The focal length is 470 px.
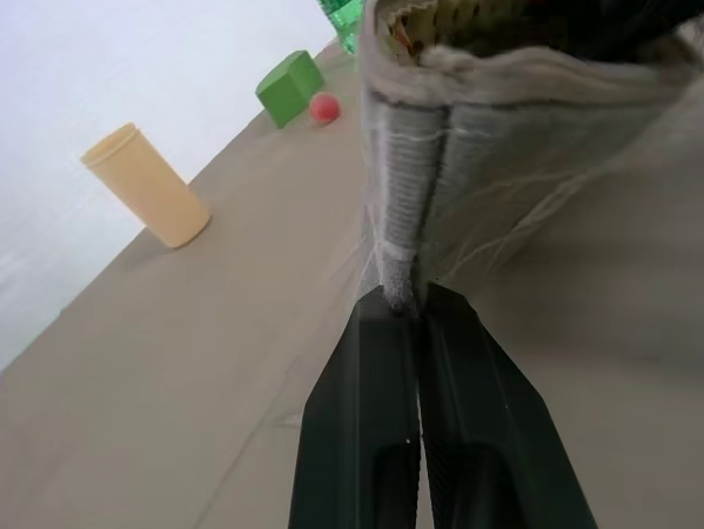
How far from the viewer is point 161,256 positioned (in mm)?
479

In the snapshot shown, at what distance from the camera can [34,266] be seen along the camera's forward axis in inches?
25.11

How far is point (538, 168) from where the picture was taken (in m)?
0.074

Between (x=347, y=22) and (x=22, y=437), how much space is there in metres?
0.568

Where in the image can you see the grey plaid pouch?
(502,133)

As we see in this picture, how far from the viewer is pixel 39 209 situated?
64.3 cm

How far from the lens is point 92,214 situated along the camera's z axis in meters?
0.687

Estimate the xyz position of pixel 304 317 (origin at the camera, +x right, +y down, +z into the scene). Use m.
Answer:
(-0.027, 0.030, 0.264)

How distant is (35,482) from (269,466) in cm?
19.1

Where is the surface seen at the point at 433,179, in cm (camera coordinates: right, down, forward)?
(1.1, -1.2, 6.4)

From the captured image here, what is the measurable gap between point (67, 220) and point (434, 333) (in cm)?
73.0

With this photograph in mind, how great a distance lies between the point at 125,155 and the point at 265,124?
257mm

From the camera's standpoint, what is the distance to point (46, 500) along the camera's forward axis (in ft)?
0.884

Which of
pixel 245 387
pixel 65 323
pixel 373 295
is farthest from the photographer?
pixel 65 323

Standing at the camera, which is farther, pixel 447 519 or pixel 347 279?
pixel 347 279

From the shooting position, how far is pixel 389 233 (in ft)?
0.230

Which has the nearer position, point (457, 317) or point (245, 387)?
point (457, 317)

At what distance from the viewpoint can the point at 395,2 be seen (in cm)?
8.3
